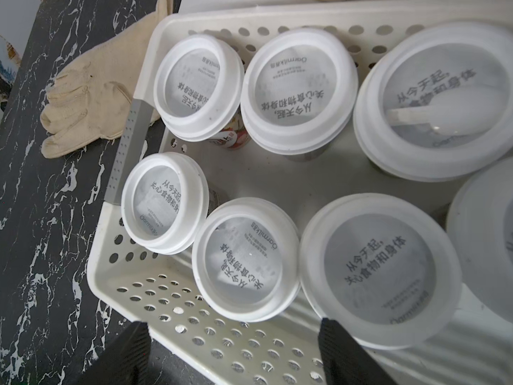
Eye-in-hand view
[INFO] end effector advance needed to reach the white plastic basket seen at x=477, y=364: 31 millimetres
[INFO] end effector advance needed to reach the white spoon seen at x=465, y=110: 58 millimetres
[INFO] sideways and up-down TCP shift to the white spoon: right by 110 millimetres, then up by 71 millimetres
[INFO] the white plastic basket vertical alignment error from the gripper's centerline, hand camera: down by 71 millimetres
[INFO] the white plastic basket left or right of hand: right
